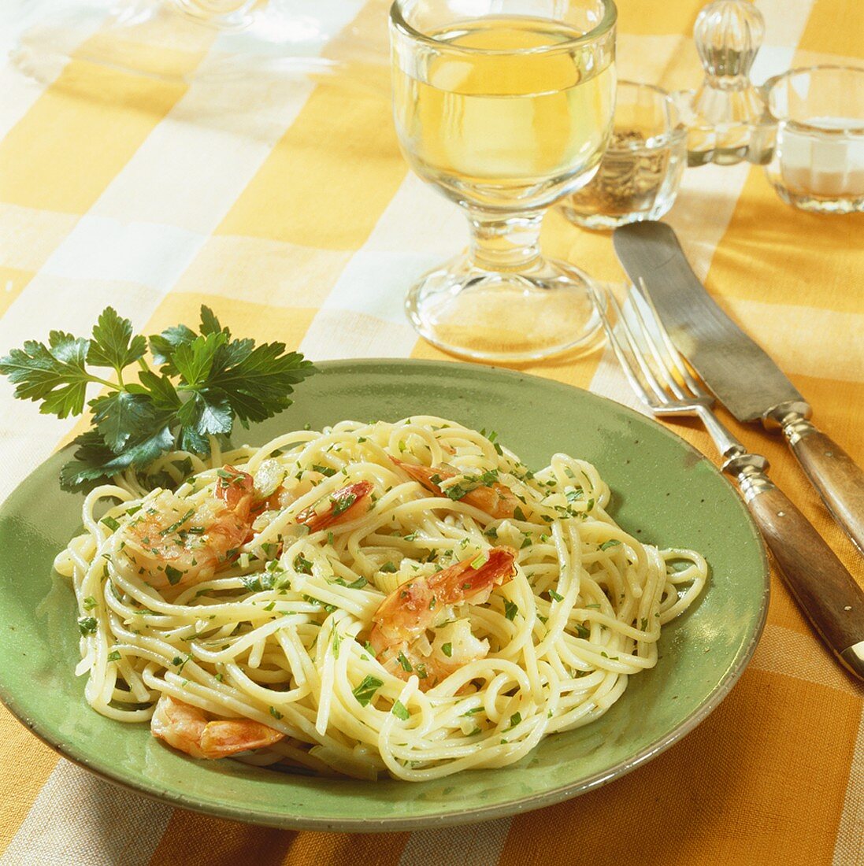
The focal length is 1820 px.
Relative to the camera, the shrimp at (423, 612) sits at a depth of 52.0 cm.
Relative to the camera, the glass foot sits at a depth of 73.1 cm.
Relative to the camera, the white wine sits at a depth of 65.8 cm.
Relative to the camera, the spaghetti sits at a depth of 55.0 cm.
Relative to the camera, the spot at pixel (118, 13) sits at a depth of 96.5 cm.
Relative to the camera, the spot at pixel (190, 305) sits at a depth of 74.7 cm.
